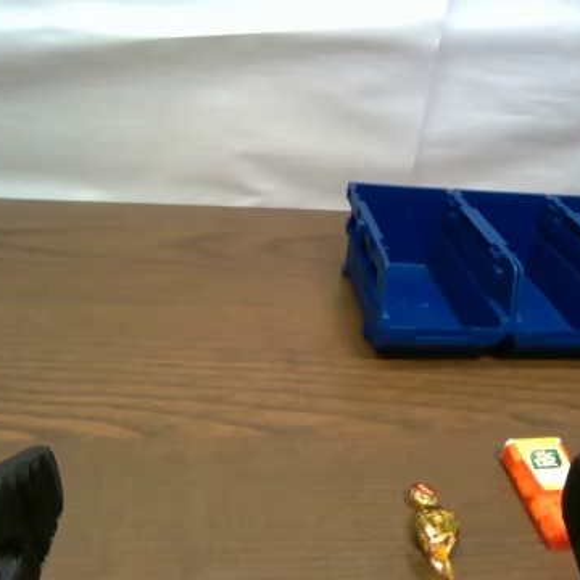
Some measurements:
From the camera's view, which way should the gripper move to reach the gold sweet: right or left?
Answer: Right.
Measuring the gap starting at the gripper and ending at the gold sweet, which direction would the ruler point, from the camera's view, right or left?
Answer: Right.
